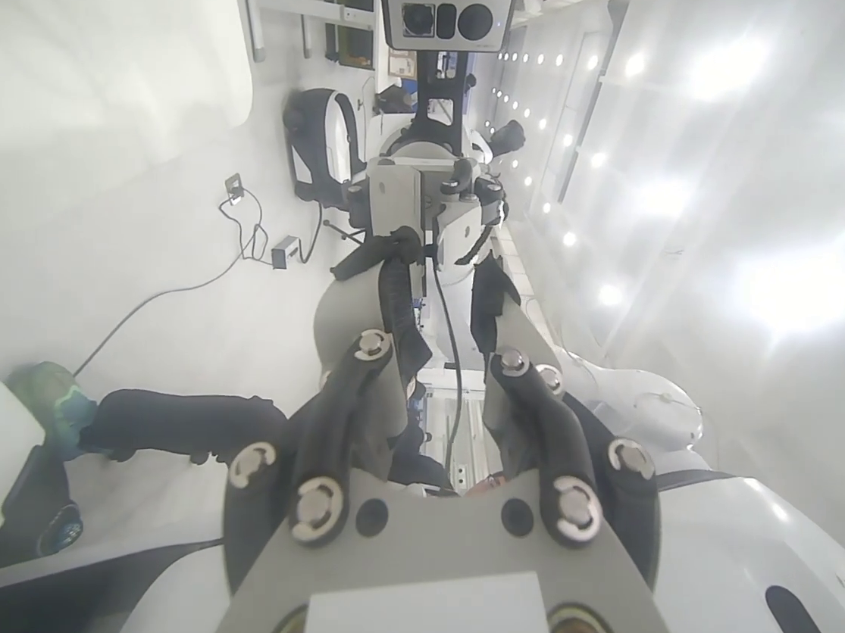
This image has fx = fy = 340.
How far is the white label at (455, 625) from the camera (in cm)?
4.5
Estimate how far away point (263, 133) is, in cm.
176.6
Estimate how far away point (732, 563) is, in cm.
28.2
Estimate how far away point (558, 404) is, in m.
0.081
